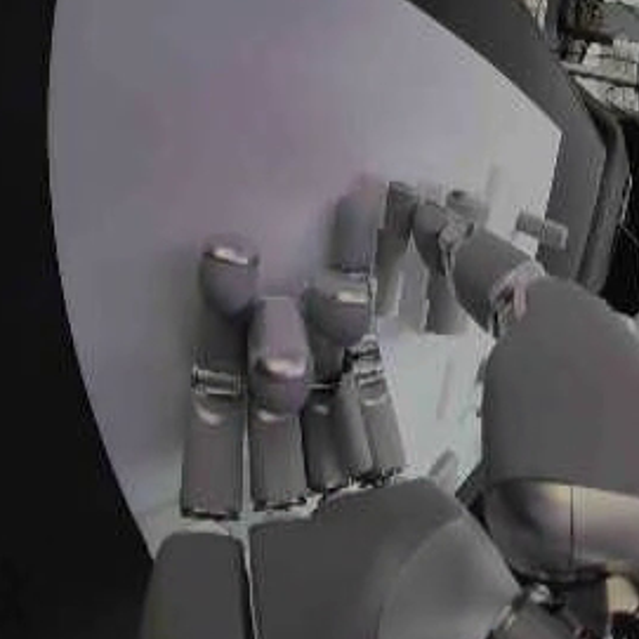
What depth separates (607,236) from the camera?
0.86m

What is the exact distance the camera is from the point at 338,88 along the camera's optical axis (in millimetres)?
107

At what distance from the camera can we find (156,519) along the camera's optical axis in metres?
0.13

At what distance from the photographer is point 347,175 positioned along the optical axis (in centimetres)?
12.3

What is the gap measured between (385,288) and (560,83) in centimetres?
27.4

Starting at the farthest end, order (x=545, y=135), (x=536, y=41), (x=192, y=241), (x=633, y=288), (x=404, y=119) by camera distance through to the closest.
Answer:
(x=633, y=288), (x=545, y=135), (x=536, y=41), (x=404, y=119), (x=192, y=241)

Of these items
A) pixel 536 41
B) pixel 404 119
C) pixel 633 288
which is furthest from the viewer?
pixel 633 288

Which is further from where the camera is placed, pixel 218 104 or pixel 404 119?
pixel 404 119

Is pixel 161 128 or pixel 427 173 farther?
pixel 427 173

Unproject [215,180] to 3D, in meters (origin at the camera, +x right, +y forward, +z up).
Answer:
(-0.034, 0.098, 0.034)

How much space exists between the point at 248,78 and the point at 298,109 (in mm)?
20

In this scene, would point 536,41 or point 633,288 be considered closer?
point 536,41

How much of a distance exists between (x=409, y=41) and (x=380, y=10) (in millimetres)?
19

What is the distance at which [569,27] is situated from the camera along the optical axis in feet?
2.16

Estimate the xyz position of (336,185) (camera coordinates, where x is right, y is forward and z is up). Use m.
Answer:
(0.005, 0.122, 0.042)

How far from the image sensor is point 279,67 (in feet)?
0.31

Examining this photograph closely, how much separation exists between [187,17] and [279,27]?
0.03 meters

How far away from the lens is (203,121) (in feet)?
0.29

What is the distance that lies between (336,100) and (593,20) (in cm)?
129.8

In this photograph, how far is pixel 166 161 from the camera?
87mm

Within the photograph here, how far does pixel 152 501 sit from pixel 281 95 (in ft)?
0.45

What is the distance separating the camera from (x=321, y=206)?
0.12 m

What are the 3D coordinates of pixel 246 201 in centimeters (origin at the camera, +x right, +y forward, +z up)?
(-2.6, 10.5, 3.1)
